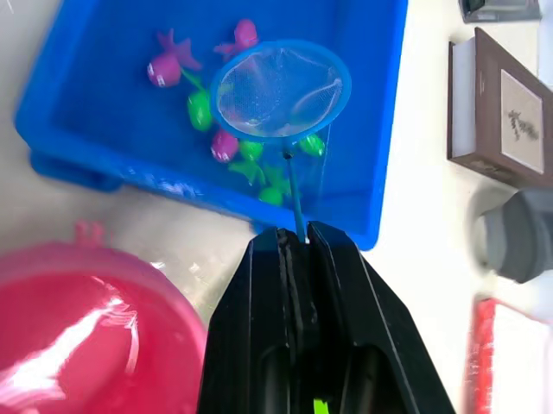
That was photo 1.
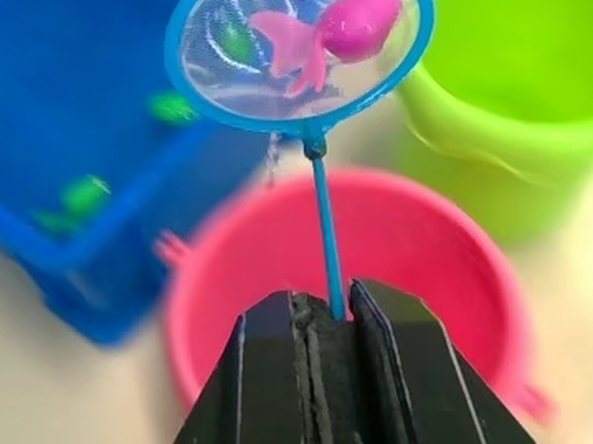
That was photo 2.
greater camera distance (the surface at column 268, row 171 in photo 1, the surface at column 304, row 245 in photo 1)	surface at column 268, row 171 in photo 1
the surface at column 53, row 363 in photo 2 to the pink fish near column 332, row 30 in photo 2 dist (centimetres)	20.8
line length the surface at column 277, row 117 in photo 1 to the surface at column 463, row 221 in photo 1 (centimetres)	33.6
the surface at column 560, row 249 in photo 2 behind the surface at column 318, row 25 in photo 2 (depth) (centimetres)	13.8
